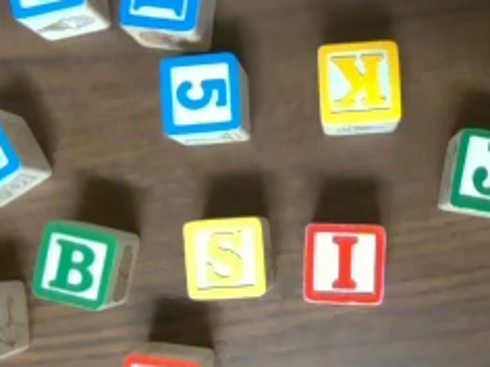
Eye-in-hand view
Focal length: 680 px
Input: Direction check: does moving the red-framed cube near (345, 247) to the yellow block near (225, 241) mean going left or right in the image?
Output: left
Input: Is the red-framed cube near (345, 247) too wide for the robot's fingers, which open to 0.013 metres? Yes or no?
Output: yes
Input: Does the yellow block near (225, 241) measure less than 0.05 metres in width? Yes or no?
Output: yes
